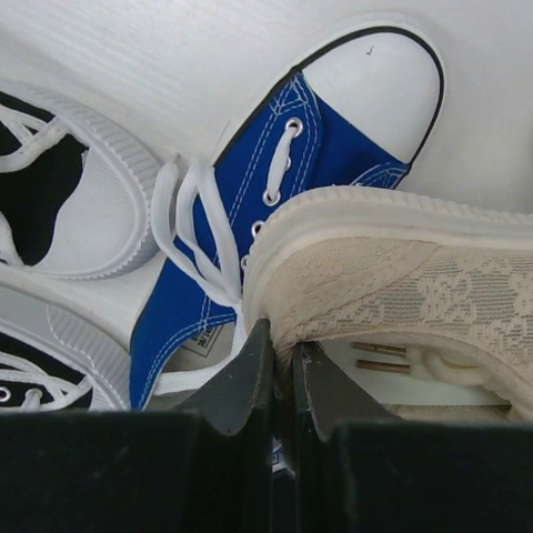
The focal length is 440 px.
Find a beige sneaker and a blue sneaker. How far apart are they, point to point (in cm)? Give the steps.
Beige sneaker: at (526, 305), depth ≈ 12.0 cm
Blue sneaker: at (349, 117), depth ≈ 20.4 cm
Difference in the image plane ≈ 9.1 cm
Depth difference = 20.4 - 12.0 = 8.4 cm
Distance = √(difference in the image plane² + depth difference²) = √(9.1² + 8.4²) = 12.4 cm
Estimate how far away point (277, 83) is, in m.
0.209
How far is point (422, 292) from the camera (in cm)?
12.2
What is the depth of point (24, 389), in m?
0.248
